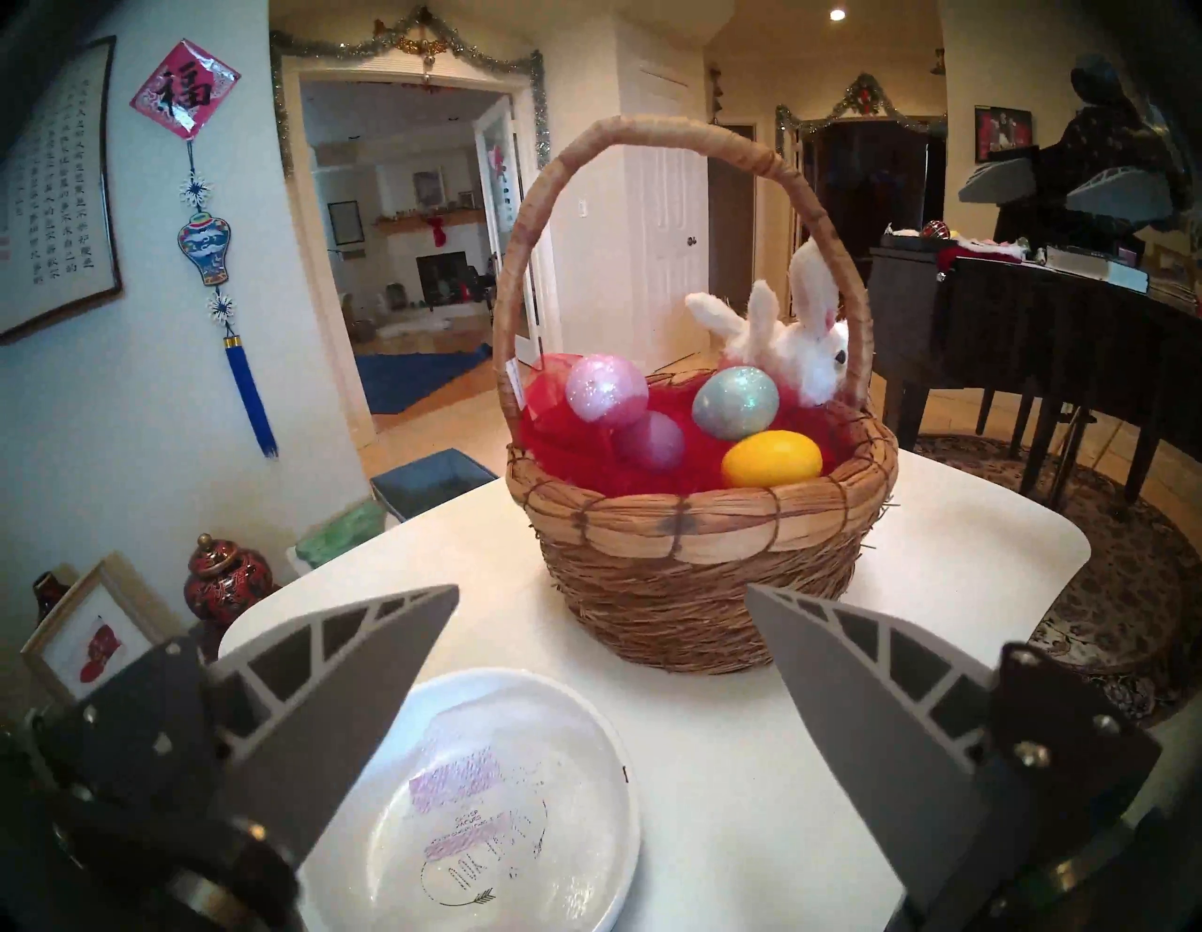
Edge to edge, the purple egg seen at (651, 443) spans 3.5 cm.
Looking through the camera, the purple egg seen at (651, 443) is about 25.9 cm away.
